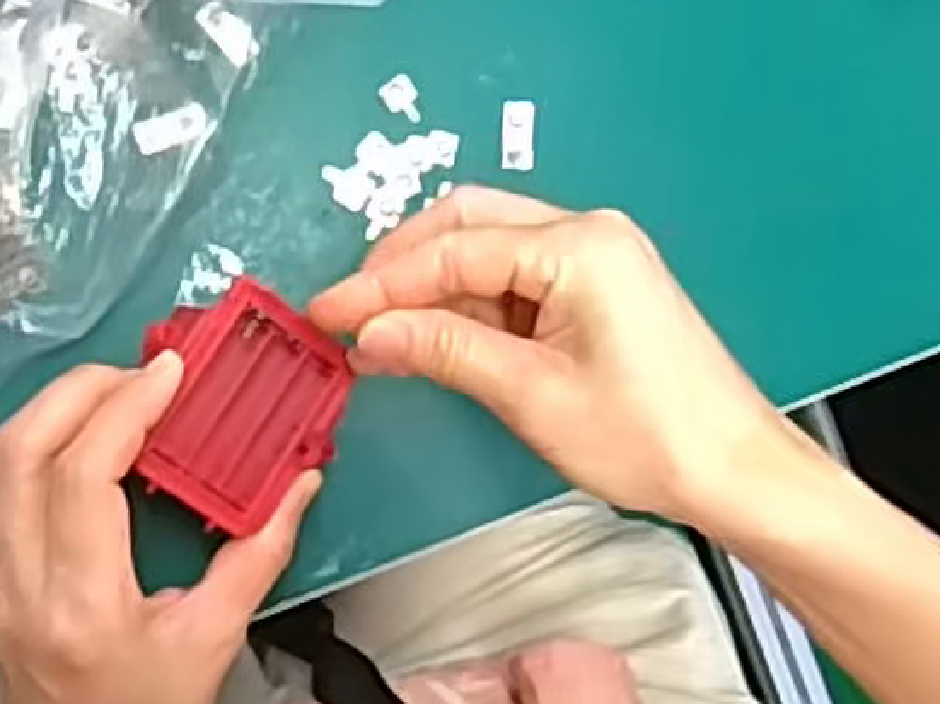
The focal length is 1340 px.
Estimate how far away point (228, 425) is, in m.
0.394
